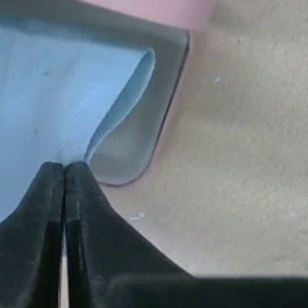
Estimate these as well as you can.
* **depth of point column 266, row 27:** 209 mm
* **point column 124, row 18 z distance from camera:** 207 mm
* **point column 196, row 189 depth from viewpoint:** 223 mm
